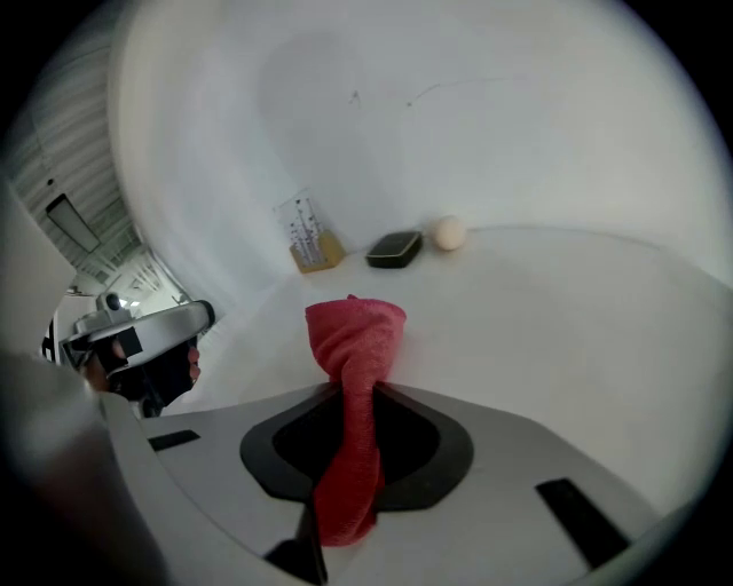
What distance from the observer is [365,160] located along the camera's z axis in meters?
0.194

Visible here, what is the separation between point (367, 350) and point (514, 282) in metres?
0.148

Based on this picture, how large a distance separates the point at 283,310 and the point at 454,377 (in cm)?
26.8

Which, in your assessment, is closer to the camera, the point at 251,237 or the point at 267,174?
the point at 267,174

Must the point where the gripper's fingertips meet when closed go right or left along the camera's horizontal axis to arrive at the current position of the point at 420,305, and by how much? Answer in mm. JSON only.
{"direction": "right", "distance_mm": 60}

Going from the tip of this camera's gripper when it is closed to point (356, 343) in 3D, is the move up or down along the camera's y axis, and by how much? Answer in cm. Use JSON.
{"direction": "up", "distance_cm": 2.1}

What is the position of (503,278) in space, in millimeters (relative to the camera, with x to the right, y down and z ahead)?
(132, -16, 140)

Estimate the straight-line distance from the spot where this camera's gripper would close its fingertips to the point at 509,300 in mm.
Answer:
139

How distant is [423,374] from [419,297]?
79 millimetres

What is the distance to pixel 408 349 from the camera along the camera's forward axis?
0.136 meters

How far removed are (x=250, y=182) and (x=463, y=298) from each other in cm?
42.5

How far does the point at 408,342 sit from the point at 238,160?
0.439 m

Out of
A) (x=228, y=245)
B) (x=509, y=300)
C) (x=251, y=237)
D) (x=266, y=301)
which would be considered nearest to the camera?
(x=509, y=300)

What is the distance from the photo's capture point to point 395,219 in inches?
9.38

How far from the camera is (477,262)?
167mm

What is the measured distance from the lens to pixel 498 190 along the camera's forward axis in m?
0.152

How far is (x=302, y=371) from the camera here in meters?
0.162

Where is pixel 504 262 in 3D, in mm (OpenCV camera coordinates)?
(145, -34, 151)

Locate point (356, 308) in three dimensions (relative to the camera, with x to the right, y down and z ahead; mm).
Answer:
(-6, 9, 120)

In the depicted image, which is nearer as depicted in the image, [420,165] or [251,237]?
[420,165]

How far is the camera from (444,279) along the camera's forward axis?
0.563 feet

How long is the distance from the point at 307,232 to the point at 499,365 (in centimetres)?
33.2

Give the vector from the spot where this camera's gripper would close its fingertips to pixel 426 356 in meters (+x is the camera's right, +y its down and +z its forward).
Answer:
(0.054, -0.006, 0.018)

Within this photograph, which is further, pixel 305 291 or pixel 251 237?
pixel 251 237

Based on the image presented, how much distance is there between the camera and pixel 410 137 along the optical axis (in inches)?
6.09

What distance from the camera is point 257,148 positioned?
22.2 centimetres

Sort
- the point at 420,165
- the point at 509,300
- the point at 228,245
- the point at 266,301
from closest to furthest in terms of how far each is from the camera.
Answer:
the point at 509,300
the point at 420,165
the point at 266,301
the point at 228,245
